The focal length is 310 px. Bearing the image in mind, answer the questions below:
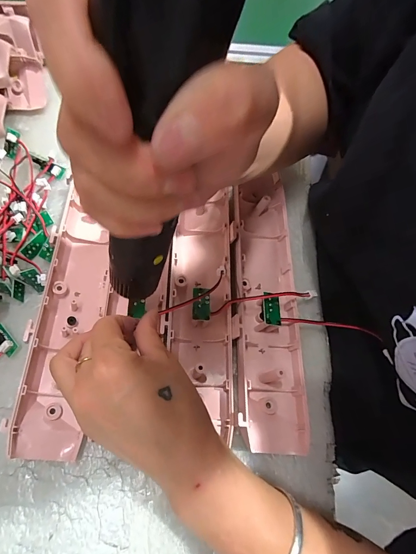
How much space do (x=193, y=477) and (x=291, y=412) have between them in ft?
0.38

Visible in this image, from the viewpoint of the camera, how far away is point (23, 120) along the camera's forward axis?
37.1 cm

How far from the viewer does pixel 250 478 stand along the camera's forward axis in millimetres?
163

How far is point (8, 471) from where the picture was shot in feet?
0.64

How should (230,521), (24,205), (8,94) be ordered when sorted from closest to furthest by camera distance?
(230,521) → (24,205) → (8,94)

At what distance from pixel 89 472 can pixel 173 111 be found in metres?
0.23

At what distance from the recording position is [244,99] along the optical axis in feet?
0.32

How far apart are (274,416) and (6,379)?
22.1cm

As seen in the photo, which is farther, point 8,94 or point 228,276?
point 8,94

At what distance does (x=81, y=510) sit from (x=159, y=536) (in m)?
0.06

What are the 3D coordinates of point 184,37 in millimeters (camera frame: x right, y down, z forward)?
(-8, -67, 98)

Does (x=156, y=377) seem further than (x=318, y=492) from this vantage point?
No

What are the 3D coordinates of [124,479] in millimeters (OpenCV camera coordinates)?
(-63, 154, 205)

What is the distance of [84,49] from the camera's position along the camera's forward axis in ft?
0.28

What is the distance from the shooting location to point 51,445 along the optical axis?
19.8cm

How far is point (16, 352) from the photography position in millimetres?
235

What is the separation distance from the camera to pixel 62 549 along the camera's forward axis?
0.576 feet

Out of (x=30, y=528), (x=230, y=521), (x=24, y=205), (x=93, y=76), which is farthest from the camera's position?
(x=24, y=205)

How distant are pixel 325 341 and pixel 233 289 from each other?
9.3cm

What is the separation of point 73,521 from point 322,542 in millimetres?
162

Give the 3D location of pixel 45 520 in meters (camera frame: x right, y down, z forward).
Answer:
(-0.116, 0.175, 0.183)

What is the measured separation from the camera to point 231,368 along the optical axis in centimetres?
23.5

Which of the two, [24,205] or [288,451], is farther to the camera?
[24,205]
